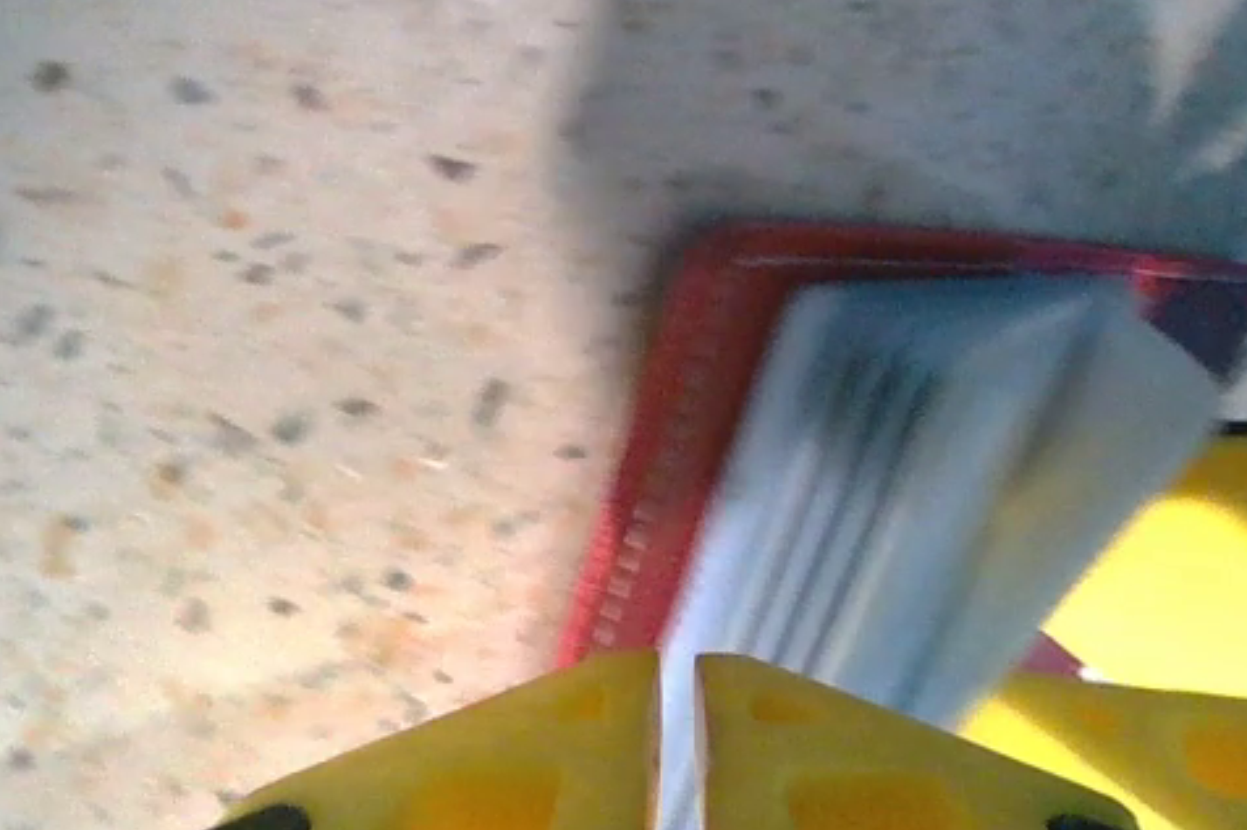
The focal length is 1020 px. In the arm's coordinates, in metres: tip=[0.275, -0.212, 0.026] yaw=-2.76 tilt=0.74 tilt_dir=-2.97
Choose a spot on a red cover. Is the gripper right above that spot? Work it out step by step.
Red cover: pixel (742, 268)
Where the gripper would land: (574, 603)
Error right in the picture ~ 0.021 m
Error up in the picture ~ 0.033 m
Picture right, in the arm's axes = (cos(yaw), sin(yaw)) = (cos(-2.76), sin(-2.76)) = (-0.928, -0.372)
Picture up, in the arm's axes = (-sin(yaw), cos(yaw)) = (0.372, -0.928)
Move = error right * picture right + error up * picture up = 0.021 * (-0.928, -0.372) + 0.033 * (0.372, -0.928) = (-0.007, -0.038) m
Goal = tip + move = (0.275, -0.212) + (-0.007, -0.038) = (0.268, -0.250) m
Distance to move = sqrt((-0.007)**2 + (-0.038)**2) = 0.039 m
Lined up (within 0.02 m)? 0.039 >= 0.02, so no
